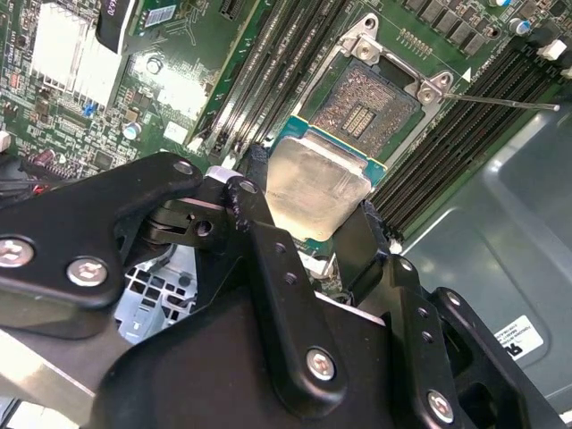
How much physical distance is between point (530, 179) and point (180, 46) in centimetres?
21.6

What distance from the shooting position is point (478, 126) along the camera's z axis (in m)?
0.218

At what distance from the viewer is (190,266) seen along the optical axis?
0.315m

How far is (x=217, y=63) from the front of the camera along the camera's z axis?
0.670ft

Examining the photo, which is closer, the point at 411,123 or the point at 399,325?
the point at 399,325

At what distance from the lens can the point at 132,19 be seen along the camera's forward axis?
0.131 m

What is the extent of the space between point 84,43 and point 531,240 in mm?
262

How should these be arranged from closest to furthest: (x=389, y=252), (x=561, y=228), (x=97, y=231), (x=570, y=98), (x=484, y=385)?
(x=97, y=231) → (x=484, y=385) → (x=389, y=252) → (x=561, y=228) → (x=570, y=98)

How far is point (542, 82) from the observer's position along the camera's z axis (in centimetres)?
20.1

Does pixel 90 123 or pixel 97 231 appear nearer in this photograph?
pixel 97 231

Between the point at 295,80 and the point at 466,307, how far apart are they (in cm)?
15.2

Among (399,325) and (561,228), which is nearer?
(399,325)

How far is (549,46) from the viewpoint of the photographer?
0.180m

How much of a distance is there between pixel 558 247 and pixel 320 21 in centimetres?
16.7

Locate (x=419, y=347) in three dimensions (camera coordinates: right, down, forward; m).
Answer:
(0.030, 0.030, 0.079)

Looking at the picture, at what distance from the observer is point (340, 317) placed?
8.6 cm

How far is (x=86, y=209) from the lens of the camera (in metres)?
0.072

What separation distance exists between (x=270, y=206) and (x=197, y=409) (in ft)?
0.336

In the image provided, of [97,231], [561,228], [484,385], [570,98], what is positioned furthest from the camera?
[570,98]

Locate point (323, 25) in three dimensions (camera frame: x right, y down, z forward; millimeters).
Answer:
(21, -101, 191)

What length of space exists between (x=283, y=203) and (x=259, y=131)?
9.2 centimetres

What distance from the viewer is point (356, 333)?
0.084 metres

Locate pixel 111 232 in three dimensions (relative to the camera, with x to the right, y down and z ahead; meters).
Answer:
(-0.035, 0.004, 0.071)
